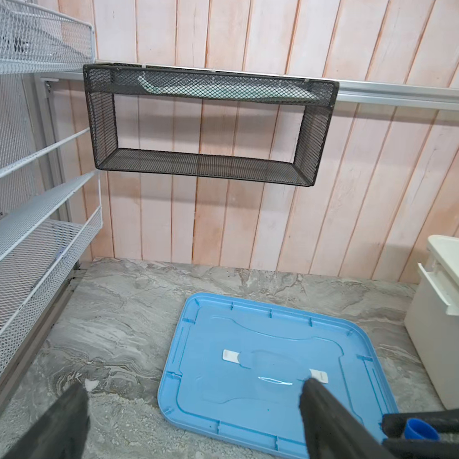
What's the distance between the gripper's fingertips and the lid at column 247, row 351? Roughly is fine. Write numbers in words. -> Four hundred nine millimetres.
